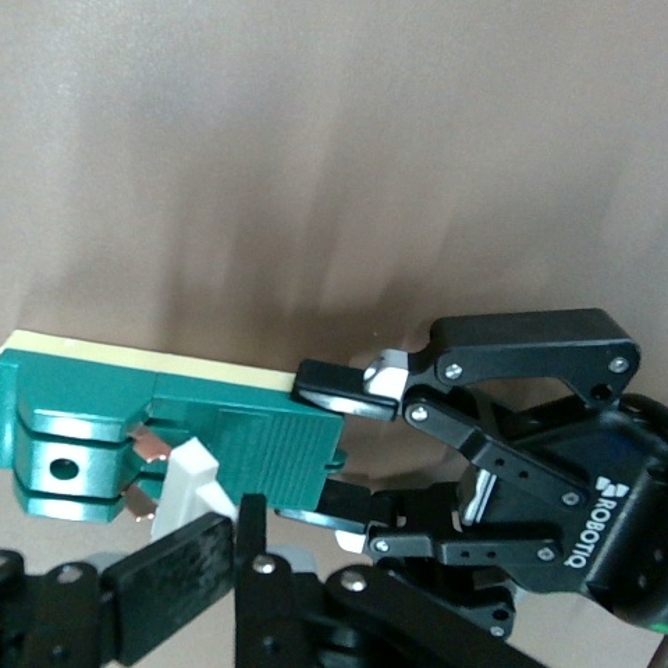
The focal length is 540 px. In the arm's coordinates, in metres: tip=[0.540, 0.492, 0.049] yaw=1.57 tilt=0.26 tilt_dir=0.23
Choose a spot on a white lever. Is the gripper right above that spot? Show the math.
White lever: pixel (191, 484)
Spot straight below the gripper: (229, 478)
Offset right in the image: about -0.010 m
Offset up in the image: about 0.023 m
Image right, in the arm's axes = (cos(yaw), sin(yaw)) = (cos(1.57), sin(1.57)) = (0.001, 1.000)
Image up, in the arm's axes = (-sin(yaw), cos(yaw)) = (-1.000, 0.001)
Move = offset right * image right + offset up * image up = -0.010 * (0.001, 1.000) + 0.023 * (-1.000, 0.001) = (-0.023, -0.010) m
Target = tip + move = (0.540, 0.492) + (-0.023, -0.010) = (0.517, 0.482) m
Length of the move = sqrt((-0.023)^2 + (-0.010)^2) = 0.025 m
Lined up (within 0.02 m)? 0.025 >= 0.02, so no
